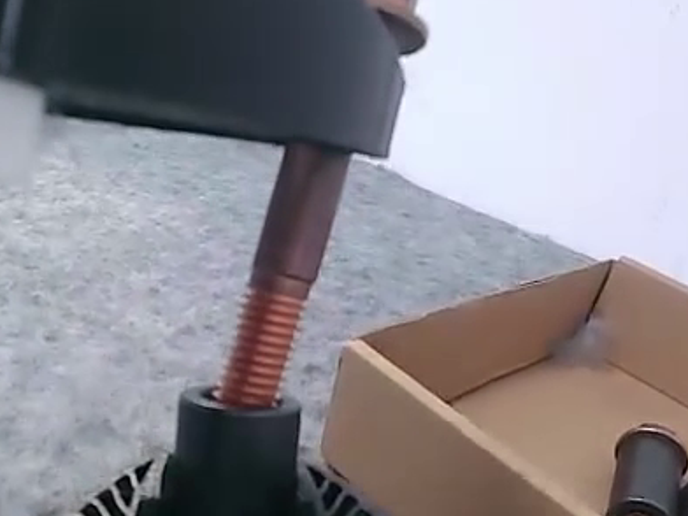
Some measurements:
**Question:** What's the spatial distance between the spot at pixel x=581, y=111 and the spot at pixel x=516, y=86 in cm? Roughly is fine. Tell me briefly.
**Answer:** That's roughly 4 cm.

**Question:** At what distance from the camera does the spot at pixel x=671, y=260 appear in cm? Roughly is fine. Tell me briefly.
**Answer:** Around 44 cm.

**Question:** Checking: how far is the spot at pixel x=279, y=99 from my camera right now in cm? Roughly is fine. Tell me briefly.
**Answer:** It's about 8 cm away.

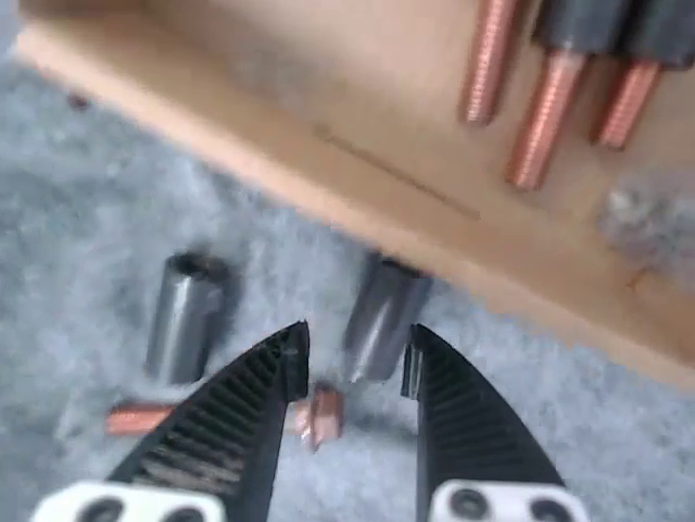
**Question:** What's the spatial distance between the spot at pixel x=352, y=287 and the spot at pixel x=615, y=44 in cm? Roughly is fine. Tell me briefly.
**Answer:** That's roughly 9 cm.

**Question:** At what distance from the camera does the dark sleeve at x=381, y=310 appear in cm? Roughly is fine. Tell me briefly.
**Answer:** Around 14 cm.

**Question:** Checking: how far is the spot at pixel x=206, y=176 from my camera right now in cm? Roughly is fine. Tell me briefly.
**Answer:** It's about 13 cm away.

